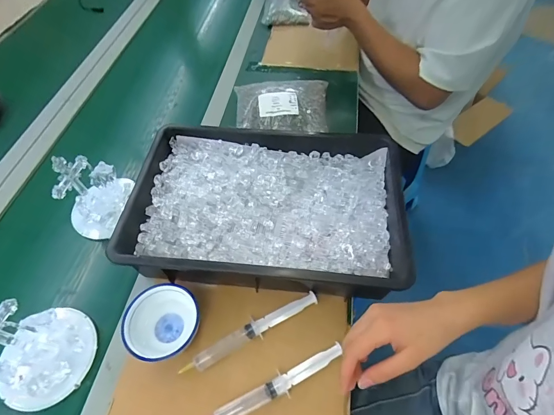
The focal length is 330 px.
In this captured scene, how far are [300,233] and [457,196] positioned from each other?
1177mm

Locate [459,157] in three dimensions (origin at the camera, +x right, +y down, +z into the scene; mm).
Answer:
(787, -216, 1421)

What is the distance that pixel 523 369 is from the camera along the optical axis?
27.6 centimetres

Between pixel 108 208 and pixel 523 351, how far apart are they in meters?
0.612

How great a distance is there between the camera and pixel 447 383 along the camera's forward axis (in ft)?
1.651

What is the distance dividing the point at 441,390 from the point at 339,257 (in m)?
0.257

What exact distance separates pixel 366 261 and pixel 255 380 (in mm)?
225

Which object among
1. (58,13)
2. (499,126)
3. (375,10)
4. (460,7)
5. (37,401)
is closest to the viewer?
(37,401)

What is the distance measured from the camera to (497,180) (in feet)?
4.838

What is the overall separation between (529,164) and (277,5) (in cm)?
132.5

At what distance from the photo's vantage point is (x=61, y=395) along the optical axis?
1.434ft

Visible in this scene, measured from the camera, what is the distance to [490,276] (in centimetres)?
128.9

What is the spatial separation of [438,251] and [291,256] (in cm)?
101.6

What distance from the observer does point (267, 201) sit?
57.0 cm

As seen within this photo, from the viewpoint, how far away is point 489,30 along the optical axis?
1.941 feet

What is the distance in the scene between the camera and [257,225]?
55.5 centimetres

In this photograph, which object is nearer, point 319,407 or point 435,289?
point 319,407

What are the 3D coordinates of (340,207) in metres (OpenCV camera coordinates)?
(0.106, 0.000, 0.545)

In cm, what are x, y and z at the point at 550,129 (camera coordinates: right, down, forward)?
(132.2, -37.5, 160.1)

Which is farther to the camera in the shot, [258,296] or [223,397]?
[258,296]

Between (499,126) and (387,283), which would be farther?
(499,126)

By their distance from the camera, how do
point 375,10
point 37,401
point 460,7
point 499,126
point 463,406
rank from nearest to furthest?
point 463,406 < point 37,401 < point 460,7 < point 375,10 < point 499,126

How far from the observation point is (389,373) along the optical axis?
331mm
